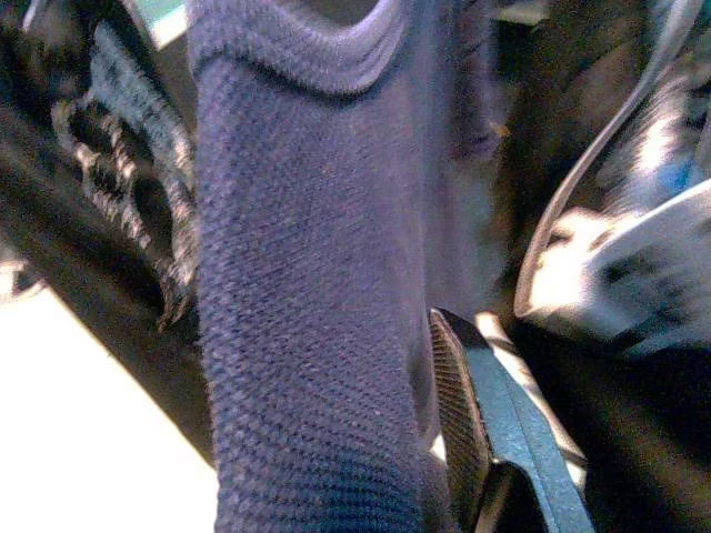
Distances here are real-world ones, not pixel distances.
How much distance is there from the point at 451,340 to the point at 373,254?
26 millimetres

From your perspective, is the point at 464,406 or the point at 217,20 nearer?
the point at 217,20

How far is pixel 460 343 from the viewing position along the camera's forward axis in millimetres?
88

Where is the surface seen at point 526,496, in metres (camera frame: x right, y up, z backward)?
(0.025, -0.034, -0.065)

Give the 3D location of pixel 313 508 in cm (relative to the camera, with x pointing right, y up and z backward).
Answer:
(-0.5, -3.2, -5.8)

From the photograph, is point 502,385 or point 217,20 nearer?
point 217,20

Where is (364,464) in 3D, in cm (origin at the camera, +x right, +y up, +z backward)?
(0.2, -2.9, -6.5)

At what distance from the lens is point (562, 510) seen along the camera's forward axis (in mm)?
63

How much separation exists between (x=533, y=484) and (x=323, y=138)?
5.9 cm

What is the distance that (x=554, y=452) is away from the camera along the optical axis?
0.231ft

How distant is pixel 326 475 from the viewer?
60 mm

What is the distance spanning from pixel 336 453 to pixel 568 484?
3.5 cm

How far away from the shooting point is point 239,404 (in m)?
0.06

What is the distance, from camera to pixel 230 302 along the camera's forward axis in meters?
0.06

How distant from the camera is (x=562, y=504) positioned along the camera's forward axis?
64mm

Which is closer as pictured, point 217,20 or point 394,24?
point 217,20

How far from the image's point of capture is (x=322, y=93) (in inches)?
2.61

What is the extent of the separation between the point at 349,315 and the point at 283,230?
0.056ft

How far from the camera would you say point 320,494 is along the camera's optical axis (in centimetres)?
5.9
